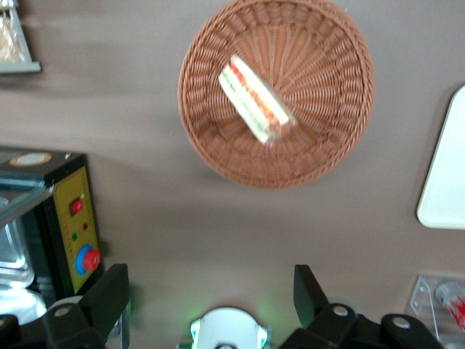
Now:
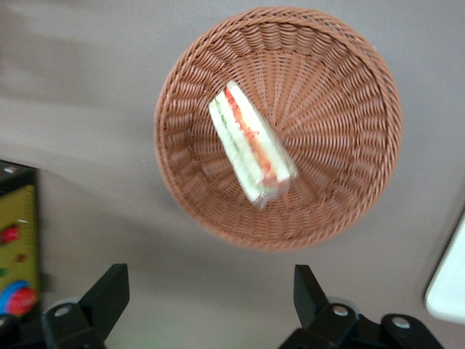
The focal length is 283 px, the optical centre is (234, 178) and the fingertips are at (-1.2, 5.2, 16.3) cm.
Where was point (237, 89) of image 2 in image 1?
[240, 61]
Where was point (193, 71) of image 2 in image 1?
[203, 52]
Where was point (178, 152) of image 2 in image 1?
[199, 120]
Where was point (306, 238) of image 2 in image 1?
[310, 173]
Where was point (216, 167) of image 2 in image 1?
[231, 128]
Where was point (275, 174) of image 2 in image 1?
[278, 120]
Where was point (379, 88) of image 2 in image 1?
[351, 42]
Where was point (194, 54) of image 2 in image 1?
[202, 38]
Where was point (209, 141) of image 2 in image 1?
[222, 108]
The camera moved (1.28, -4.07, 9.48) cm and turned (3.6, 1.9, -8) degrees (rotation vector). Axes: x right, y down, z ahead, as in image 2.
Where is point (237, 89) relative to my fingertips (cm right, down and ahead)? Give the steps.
In image 1: (240, 61)
Lens distortion: small
Corrected for the turn = (240, 61) rotated by (-3.6, -1.9, 8) degrees = (245, 83)
Parallax in x = 245 - 237 = 8 px, too small to triangulate
Depth ≈ 32.6 cm
Right of the camera = (x - centre x) · depth / focal length = (237 - 234) · 32.6 / 283 = 0.3 cm
Down from the camera = (y - centre y) · depth / focal length = (89 - 178) · 32.6 / 283 = -10.3 cm
Offset = (right, down, depth) - fingertips = (0.3, -10.3, 32.6) - (-1.2, 5.2, 16.3) = (1.5, -15.5, 16.3) cm
Between the fingers? no
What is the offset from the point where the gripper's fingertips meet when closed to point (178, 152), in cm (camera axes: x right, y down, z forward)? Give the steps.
In image 1: (199, 120)
Lens distortion: small
Corrected for the turn = (199, 120) rotated by (-3.6, -1.9, 8) degrees = (197, 133)
Parallax in x = 197 - 178 = 19 px
Pixels from centre = 197 - 234 = -37 px
Depth = (focal length · move right - pixels from centre · move ahead) / parallax = (283 · 1.28 - (-37) · 9.48) / 19 = (362.24 - (-350.76)) / 19 = 713 / 19 = 37.5 cm
Right of the camera = (x - centre x) · depth / focal length = (178 - 234) · 37.5 / 283 = -7.4 cm
Down from the camera = (y - centre y) · depth / focal length = (152 - 178) · 37.5 / 283 = -3.4 cm
Offset = (right, down, depth) - fingertips = (-7.4, -3.4, 37.5) - (-1.2, 5.2, 16.3) = (-6.2, -8.6, 21.2) cm
Between the fingers? no
